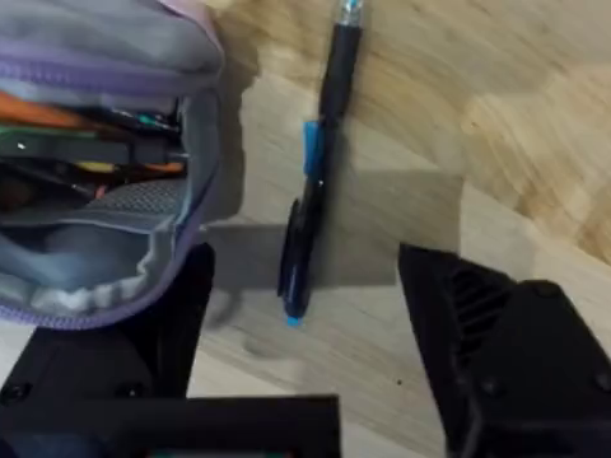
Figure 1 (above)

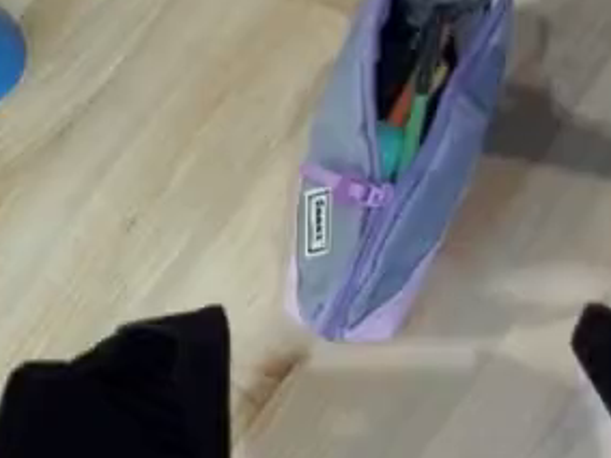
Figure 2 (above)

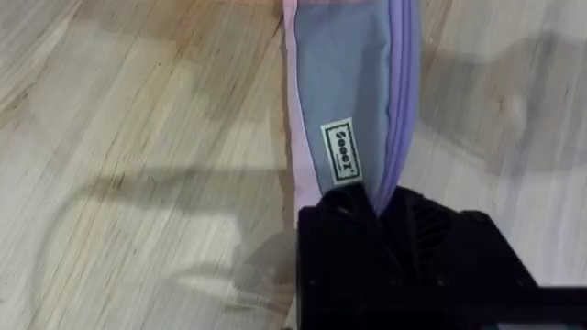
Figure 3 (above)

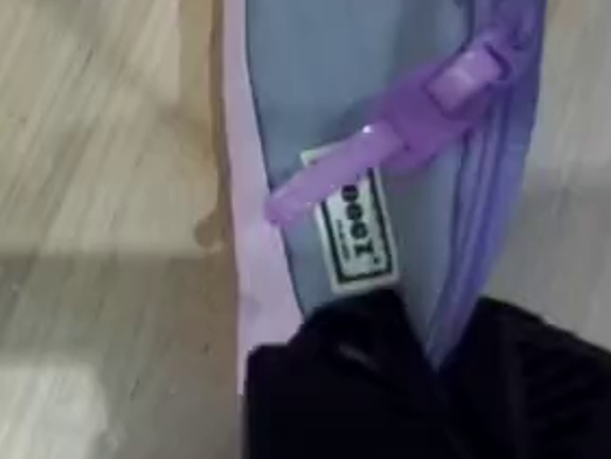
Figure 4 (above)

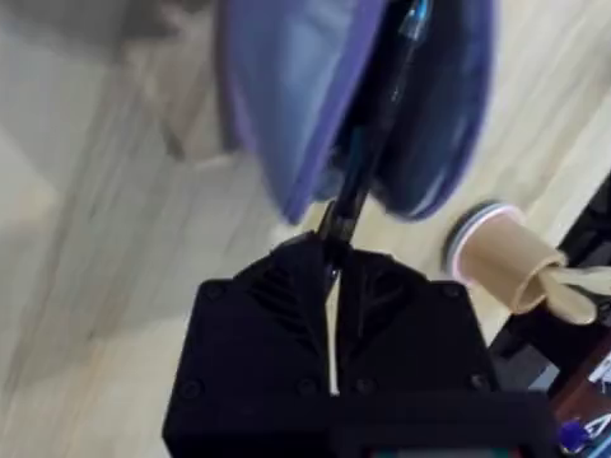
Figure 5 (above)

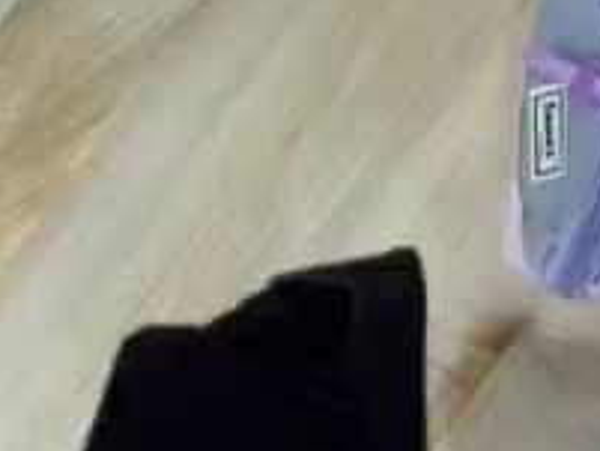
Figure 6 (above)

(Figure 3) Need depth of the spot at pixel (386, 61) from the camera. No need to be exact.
18 cm.

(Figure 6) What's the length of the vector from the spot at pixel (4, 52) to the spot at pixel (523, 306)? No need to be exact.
31 cm.

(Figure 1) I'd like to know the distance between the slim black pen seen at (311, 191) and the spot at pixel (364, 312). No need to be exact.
7 cm.

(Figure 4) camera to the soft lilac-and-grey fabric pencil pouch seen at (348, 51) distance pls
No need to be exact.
19 cm.

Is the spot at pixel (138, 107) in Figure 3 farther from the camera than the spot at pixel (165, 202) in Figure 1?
Yes.

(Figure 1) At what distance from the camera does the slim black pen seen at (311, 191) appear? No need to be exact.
20 cm.

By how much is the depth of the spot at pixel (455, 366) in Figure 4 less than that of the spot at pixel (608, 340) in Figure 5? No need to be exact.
88 cm.

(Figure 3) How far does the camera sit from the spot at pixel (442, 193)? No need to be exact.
28 cm.

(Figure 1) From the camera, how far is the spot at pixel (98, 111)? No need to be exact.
16 cm.

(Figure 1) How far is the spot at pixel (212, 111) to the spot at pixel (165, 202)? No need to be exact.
4 cm.

